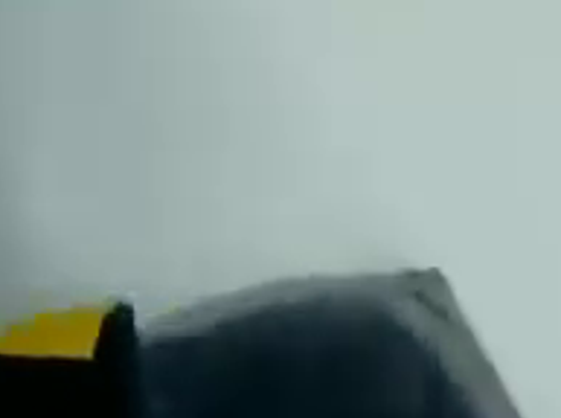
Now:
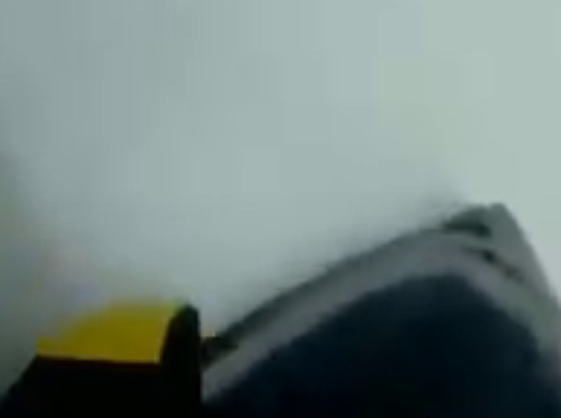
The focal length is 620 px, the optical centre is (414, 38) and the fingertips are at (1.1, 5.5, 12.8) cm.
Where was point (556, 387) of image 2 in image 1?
[467, 415]
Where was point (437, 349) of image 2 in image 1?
[361, 366]
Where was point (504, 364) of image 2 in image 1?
[419, 386]
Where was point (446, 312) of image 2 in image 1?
[369, 328]
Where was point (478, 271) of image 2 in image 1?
[404, 303]
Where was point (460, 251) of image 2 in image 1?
[391, 287]
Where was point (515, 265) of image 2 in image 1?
[442, 306]
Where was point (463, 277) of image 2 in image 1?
[388, 303]
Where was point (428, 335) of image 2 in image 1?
[355, 352]
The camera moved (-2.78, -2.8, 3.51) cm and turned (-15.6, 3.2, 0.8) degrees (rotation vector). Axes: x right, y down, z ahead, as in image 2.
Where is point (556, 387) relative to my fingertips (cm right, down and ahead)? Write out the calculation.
Match in image 1: (467, 415)
Lens distortion: noticeable, but triangulation still works here
Without the rotation = (467, 415) rotated by (15.6, -3.2, -0.8) degrees = (432, 211)
Shift in y = 211 - 387 = -176 px
Pixels from centre = 211 - 38 = 173 px
Depth = (focal length × move down - pixels from centre × move ahead) / shift = (620 × (-2.8) - 173 × 3.51) / (-176) = (-1736 - 607.23) / (-176) = -2343.23 / (-176) = 13.3 cm
Right of the camera ≈ 3.5 cm
Down from the camera ≈ 8.6 cm
From the fingertips = (right, down, depth) - fingertips = (3.5, 8.6, 13.3) - (1.1, 5.5, 12.8) = (2.4, 3.1, 0.5) cm
Between the fingers? no
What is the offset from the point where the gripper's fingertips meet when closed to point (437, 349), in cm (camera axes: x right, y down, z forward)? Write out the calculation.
Match in image 1: (361, 366)
Lens distortion: noticeable, but triangulation still works here
Without the rotation = (361, 366) rotated by (15.6, -3.2, -0.8) degrees = (336, 175)
Shift in y = 175 - 349 = -174 px
Pixels from centre = 175 - 38 = 137 px
Depth = (focal length × move down - pixels from centre × move ahead) / shift = (620 × (-2.8) - 137 × 3.51) / (-174) = (-1736 - 480.87) / (-174) = -2216.87 / (-174) = 12.7 cm
Right of the camera ≈ 0.5 cm
Down from the camera ≈ 7.0 cm
From the fingertips = (right, down, depth) - fingertips = (0.5, 7.0, 12.7) - (1.1, 5.5, 12.8) = (-0.6, 1.5, -0.1) cm
Between the fingers? maybe
